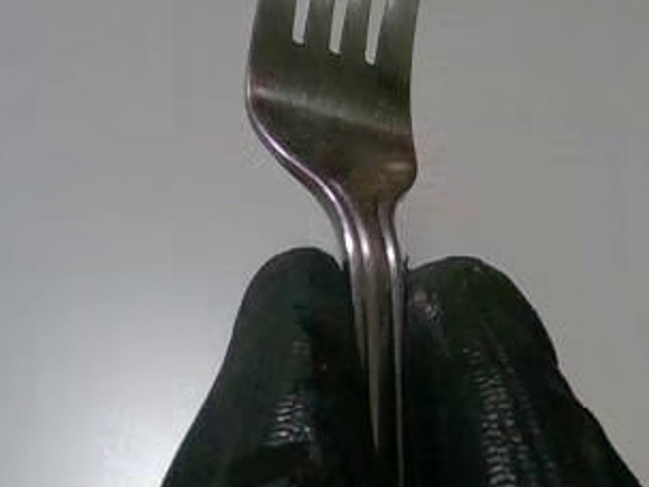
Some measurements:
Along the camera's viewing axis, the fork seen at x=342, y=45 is 12.6 centimeters out.
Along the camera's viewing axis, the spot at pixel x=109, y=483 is 18.9 centimeters out.
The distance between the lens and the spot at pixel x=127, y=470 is 19.2 centimeters.
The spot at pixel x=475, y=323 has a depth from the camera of 7.9 centimeters.
